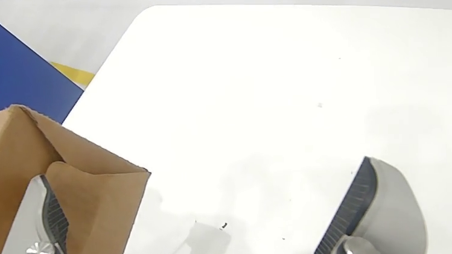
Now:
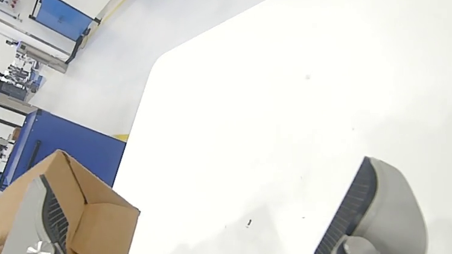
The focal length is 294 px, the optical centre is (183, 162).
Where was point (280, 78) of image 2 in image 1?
[289, 91]
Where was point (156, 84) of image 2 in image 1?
[140, 36]
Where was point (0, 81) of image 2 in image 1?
out of view
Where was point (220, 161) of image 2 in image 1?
[203, 151]
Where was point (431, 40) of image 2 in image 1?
[441, 117]
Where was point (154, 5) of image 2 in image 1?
out of view
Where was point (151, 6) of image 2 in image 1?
out of view
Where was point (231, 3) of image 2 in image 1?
out of view
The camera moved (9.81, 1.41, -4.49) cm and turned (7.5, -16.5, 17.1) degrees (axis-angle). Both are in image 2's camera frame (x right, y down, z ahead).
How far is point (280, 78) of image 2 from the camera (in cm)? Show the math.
Match in image 1: (289, 91)
Lens distortion: small
With the camera's turn undone = (289, 91) rotated by (-7.5, 16.5, -17.1) degrees = (367, 78)
Disparity in x = 367 - 280 = 87 px
Pixels from centre = 367 - 183 = 184 px
Depth = (focal length * move right - pixels from centre * move ahead) / disparity = (294 * 9.81 - 184 * (-4.49)) / 87 = (2884.14 - (-826.16)) / 87 = 3710.3 / 87 = 42.6 cm
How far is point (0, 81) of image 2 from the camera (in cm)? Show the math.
Match in image 1: out of view, so can't triangulate
Depth by eye ~ 533.6 cm
